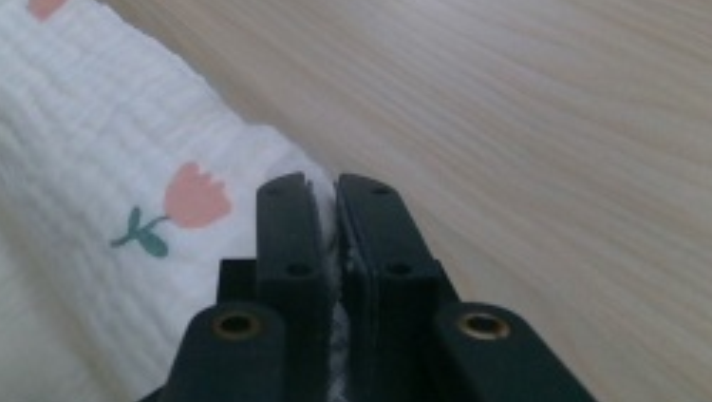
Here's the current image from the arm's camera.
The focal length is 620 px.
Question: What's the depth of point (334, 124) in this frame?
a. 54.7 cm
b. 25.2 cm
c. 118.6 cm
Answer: b

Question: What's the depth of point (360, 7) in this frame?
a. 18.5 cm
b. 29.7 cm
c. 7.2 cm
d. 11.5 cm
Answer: b

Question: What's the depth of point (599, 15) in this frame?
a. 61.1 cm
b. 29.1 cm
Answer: b

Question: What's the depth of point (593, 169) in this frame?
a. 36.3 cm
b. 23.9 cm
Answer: b

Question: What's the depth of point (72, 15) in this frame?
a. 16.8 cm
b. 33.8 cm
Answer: a

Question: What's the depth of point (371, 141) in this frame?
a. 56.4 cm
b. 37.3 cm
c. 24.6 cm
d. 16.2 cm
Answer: c

